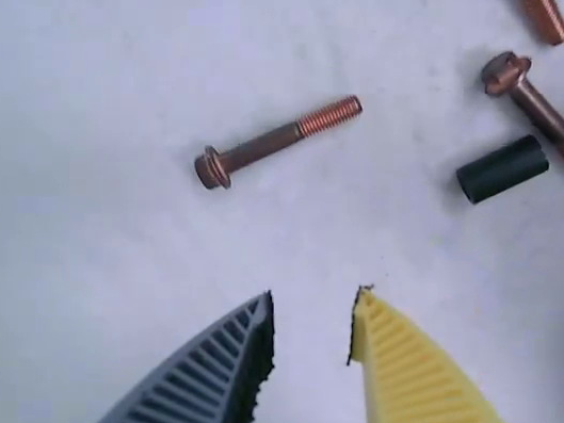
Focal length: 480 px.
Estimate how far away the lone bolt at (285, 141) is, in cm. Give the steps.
Actual size ~ 7.4 cm
Edges: (198, 174), (349, 119)
Size in pixels = sqrt((349 - 198)**2 + (174 - 119)**2) = 161 px
Distance = focal length * actual size / size in pixels = 480 * 7.4 / 161 = 22.1 cm
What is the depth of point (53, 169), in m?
0.23
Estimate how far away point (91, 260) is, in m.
0.25
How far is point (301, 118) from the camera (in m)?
0.21
